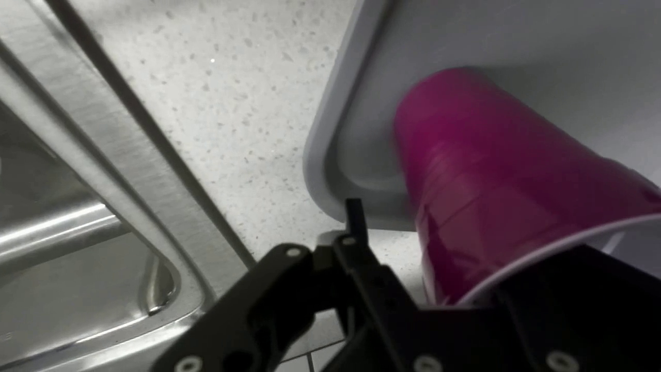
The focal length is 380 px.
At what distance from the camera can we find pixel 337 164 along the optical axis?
0.210 metres

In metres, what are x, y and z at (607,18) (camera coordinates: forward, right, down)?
(0.190, 0.138, -0.082)

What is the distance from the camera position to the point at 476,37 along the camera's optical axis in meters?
0.180

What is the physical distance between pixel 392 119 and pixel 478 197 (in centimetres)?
9.5

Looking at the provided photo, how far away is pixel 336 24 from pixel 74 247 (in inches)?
12.60

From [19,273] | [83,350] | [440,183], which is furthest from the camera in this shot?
[19,273]

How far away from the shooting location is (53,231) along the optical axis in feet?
1.096

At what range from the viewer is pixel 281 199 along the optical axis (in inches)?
8.91

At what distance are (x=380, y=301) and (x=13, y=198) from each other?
14.71 inches

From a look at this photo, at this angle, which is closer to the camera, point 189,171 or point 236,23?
point 236,23

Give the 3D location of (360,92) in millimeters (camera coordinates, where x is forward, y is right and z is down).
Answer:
(184, 13, -43)

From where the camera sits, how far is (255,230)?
0.783 feet

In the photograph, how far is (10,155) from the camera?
308mm

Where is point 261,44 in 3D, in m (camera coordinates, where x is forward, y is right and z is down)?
(0.162, -0.031, -0.059)

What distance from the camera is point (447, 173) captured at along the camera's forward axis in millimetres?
131

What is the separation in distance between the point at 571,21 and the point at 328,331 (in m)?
0.298

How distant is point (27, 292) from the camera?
1.064 ft

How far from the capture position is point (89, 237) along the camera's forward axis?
0.337 meters

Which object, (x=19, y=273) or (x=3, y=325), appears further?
(x=19, y=273)

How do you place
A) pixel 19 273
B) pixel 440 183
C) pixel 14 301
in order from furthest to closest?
pixel 19 273 → pixel 14 301 → pixel 440 183

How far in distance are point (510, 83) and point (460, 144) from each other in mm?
93

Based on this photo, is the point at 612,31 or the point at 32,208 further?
the point at 32,208

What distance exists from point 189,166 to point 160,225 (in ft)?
0.153
